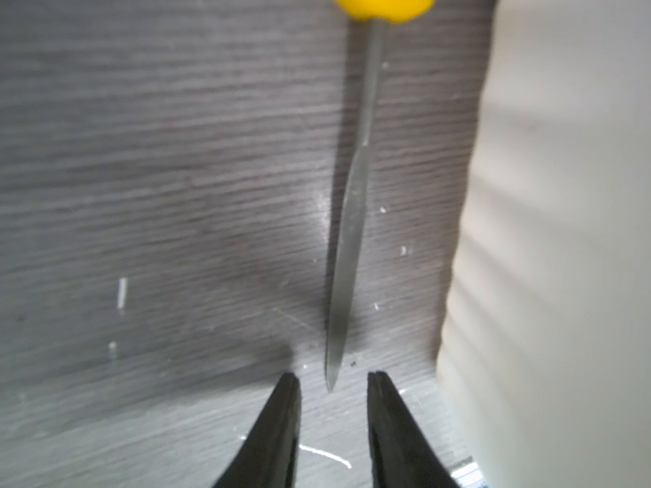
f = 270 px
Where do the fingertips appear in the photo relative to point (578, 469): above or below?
above

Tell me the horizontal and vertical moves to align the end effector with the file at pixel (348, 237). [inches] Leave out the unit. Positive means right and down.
[0.2, -2.1]

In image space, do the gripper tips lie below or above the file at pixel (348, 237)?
below

